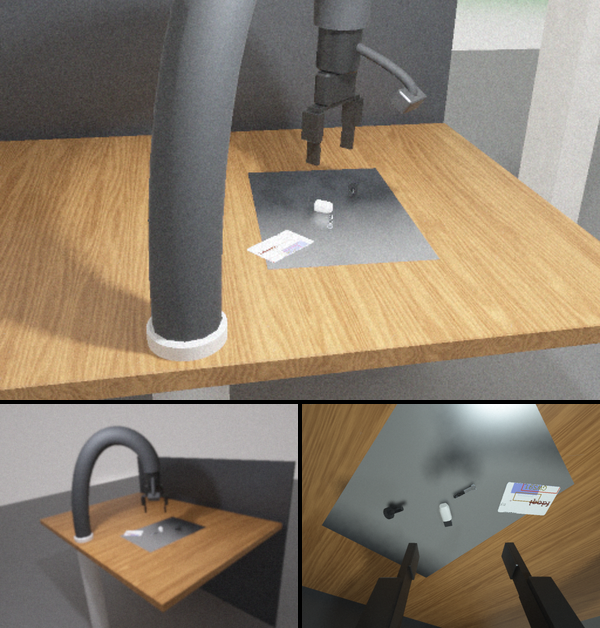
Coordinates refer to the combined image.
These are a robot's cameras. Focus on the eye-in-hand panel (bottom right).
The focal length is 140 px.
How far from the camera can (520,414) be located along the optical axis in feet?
0.536

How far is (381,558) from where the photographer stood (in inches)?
12.13

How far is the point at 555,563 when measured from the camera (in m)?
0.331

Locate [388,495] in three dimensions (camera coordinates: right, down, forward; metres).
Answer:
(-0.099, -0.032, 0.220)

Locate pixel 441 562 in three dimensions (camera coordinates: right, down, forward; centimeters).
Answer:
(-2.2, 10.8, 32.1)

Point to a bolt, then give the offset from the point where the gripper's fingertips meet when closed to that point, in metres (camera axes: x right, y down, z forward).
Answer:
(464,491), offset (0.012, -0.071, 0.072)

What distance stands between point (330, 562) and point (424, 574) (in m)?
0.213

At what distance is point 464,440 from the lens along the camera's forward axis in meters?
0.177

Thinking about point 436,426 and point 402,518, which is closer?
point 436,426

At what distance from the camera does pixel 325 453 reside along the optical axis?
0.604ft

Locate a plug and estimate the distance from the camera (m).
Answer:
(445, 514), 0.222 m

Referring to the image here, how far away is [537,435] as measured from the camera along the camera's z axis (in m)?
0.176

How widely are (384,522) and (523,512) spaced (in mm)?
248

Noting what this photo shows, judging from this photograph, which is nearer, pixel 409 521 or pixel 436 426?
pixel 436 426

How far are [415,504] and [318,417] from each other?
5.92 inches

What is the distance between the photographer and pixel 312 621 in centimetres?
36.3

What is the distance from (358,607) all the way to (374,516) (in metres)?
0.391

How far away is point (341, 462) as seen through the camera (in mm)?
190

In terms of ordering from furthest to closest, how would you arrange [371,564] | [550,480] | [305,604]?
1. [305,604]
2. [371,564]
3. [550,480]

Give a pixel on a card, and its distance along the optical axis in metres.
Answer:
(527, 498), 0.227 metres
